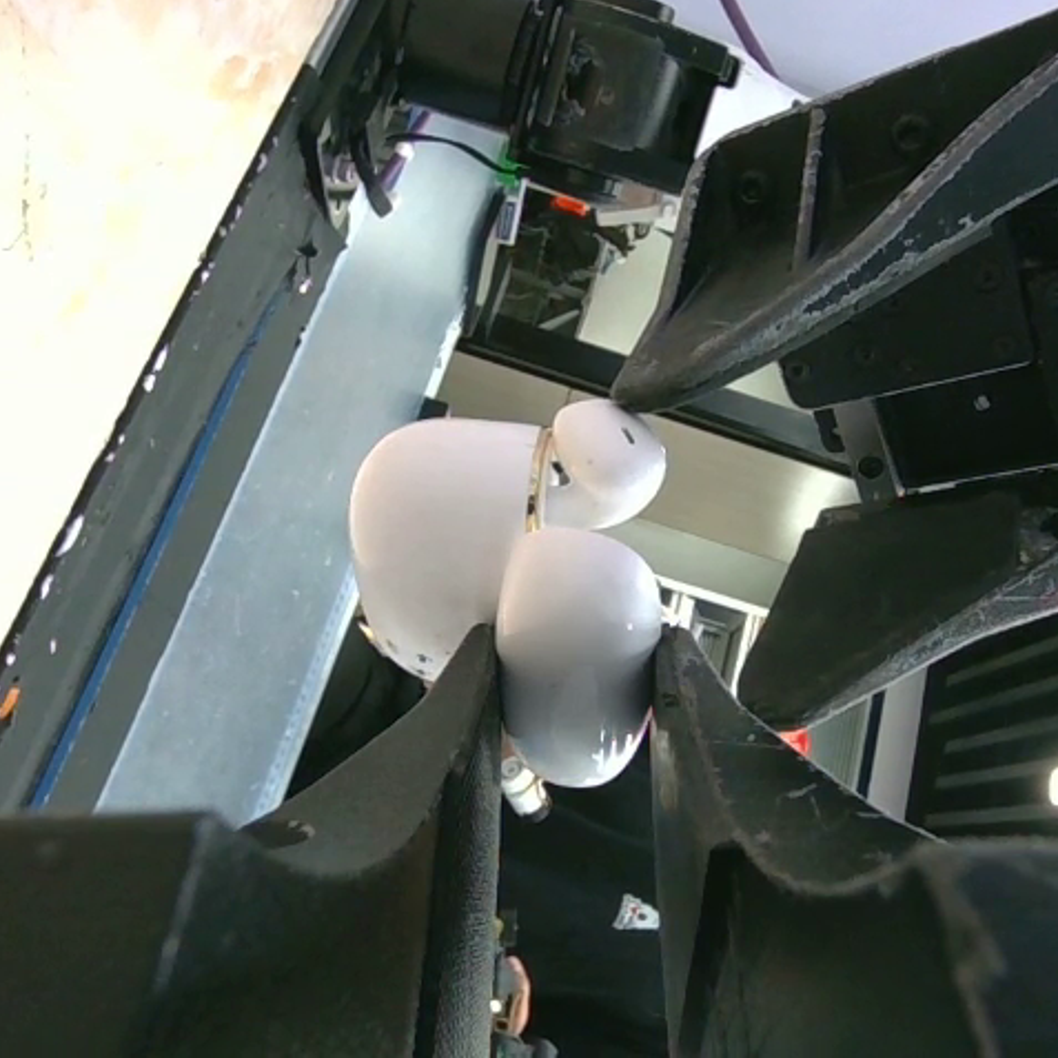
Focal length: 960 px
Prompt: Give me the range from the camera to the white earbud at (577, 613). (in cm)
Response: 12.2

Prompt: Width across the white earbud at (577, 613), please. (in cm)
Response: 2.0

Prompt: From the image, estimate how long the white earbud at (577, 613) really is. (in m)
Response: 0.036

